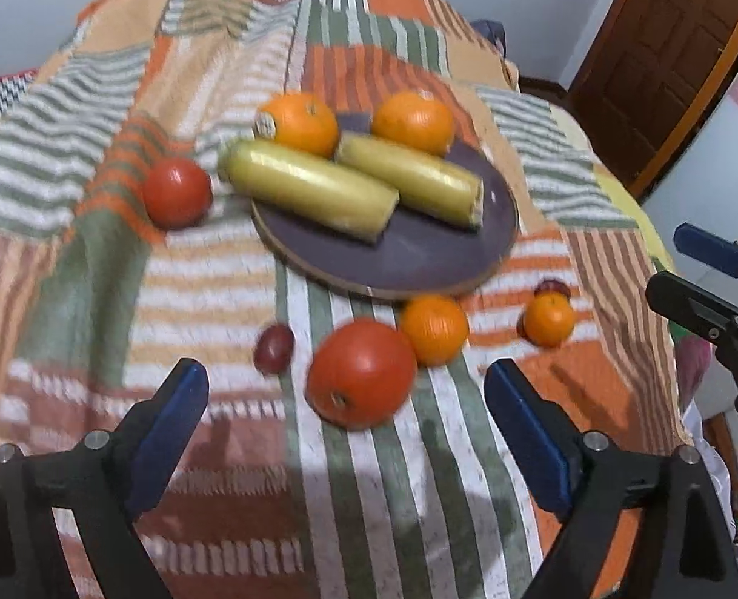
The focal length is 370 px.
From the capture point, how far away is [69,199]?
0.655 feet

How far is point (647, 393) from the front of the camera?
0.217 meters

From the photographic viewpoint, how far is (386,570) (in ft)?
0.434

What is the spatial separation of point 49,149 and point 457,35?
57.6 centimetres

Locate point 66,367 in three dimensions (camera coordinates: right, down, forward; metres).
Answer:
(-0.152, 0.040, 0.141)

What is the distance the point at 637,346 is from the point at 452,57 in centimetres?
43.7

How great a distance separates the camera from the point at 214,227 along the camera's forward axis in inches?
8.88

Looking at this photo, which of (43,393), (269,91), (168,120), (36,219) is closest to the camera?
(43,393)

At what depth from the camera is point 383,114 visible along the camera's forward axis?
0.826 feet

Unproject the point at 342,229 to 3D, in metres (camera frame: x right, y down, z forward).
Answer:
(-0.016, -0.043, 0.223)

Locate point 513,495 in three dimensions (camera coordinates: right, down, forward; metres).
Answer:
(0.070, 0.096, 0.152)

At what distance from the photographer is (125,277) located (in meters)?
0.185

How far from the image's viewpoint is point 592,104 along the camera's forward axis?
64.74 inches

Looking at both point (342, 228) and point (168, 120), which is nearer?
point (342, 228)

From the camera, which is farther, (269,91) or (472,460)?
(269,91)

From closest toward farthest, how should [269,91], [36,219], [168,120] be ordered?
1. [36,219]
2. [168,120]
3. [269,91]

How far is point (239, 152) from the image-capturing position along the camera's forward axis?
0.649ft

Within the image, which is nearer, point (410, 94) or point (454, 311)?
point (454, 311)

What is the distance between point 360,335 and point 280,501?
8.3 centimetres

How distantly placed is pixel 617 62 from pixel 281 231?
2.195m

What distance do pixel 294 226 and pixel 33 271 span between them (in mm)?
191

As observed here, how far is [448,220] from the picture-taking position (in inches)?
9.81

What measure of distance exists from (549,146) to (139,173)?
0.401 m
